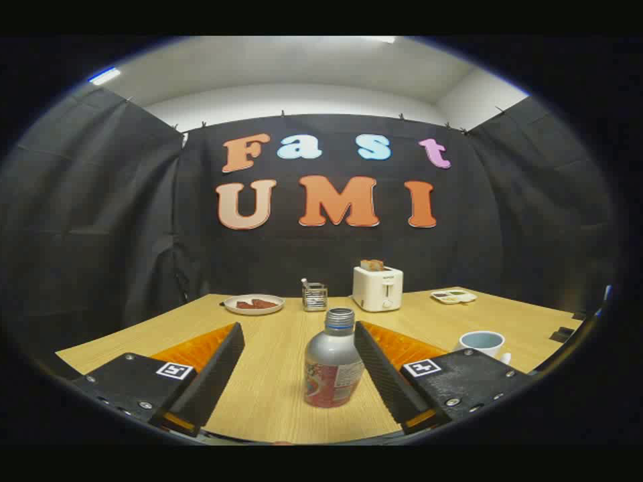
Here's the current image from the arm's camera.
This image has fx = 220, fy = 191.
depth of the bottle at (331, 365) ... 180 millimeters
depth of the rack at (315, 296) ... 633 millimeters
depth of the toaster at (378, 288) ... 588 millimeters
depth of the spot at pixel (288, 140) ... 858 millimeters
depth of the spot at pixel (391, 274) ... 597 millimeters
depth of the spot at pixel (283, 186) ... 843 millimeters
